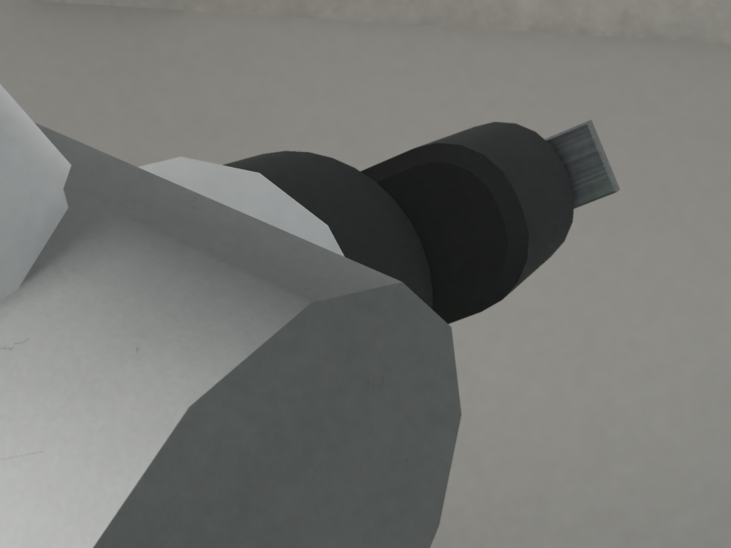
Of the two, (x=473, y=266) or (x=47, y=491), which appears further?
(x=473, y=266)

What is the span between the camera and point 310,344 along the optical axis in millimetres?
163

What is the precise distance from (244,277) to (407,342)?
32 millimetres

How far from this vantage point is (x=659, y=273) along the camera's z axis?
244.6 centimetres

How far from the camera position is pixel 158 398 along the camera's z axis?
0.481 ft

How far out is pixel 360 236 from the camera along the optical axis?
10.91 inches

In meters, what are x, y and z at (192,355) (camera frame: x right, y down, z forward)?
(-0.019, 0.009, 0.152)

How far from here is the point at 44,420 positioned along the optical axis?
149mm

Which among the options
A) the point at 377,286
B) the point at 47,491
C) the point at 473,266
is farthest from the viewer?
the point at 473,266

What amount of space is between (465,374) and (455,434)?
79.49 inches

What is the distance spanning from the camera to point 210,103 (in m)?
2.90

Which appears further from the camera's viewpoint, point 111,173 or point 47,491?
point 111,173

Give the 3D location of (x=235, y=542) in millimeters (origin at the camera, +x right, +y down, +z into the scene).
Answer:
(-16, 32, 165)

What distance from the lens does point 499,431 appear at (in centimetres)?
211.9

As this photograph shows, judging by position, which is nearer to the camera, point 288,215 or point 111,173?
point 111,173

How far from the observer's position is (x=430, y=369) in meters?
0.20

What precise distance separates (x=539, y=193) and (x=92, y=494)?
196 mm

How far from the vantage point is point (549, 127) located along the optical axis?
9.317 feet

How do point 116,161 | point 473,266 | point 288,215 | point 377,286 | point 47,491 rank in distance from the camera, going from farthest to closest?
point 473,266
point 288,215
point 116,161
point 377,286
point 47,491

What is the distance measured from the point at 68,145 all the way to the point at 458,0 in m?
3.02

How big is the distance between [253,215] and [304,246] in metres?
0.06

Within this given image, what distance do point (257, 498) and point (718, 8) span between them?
310.3 cm

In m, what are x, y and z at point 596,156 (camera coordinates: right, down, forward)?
(0.060, -0.030, 0.354)
